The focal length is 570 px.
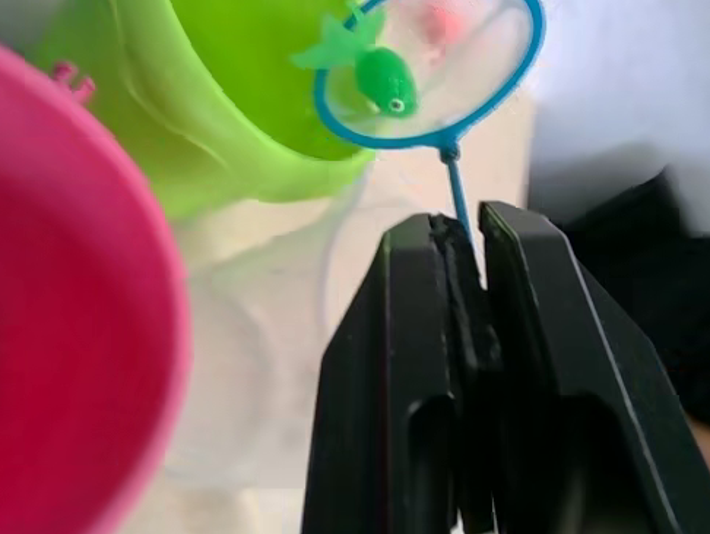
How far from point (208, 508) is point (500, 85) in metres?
0.19

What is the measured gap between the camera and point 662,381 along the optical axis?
0.06 meters

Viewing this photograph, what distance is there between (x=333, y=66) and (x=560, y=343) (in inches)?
5.73

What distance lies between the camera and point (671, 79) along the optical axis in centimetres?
71.1

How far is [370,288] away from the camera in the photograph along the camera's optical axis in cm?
7.2

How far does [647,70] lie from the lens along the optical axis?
710 millimetres

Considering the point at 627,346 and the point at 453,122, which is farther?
the point at 453,122

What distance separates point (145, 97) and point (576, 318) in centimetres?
14.0

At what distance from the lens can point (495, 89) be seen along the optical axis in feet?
0.55

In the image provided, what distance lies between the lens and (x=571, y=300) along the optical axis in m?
0.06

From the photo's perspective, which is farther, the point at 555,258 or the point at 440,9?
the point at 440,9

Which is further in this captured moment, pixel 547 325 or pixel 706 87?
pixel 706 87

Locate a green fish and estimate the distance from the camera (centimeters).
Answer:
(382,78), 18.1 centimeters

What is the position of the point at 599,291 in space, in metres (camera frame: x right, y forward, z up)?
(0.029, 0.066, -0.003)

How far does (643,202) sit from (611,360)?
0.85 m

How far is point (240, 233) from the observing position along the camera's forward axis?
26.5cm

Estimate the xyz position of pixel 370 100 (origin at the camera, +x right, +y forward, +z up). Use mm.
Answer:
(5, 180, 53)

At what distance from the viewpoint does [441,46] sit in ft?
0.59
